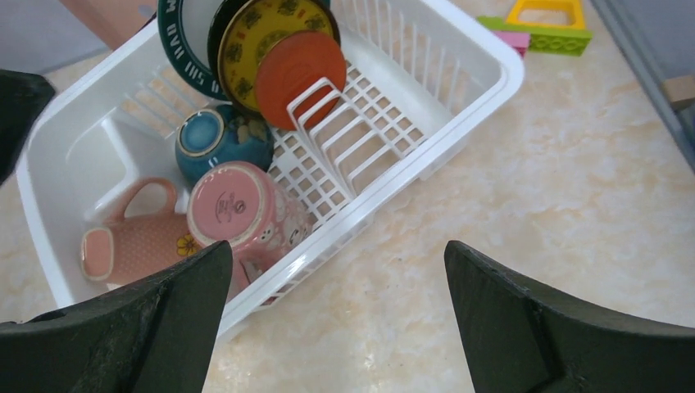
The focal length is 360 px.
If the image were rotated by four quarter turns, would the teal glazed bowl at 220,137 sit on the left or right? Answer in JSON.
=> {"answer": "left"}
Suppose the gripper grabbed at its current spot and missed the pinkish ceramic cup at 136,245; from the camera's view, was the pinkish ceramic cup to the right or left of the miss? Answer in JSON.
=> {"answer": "left"}
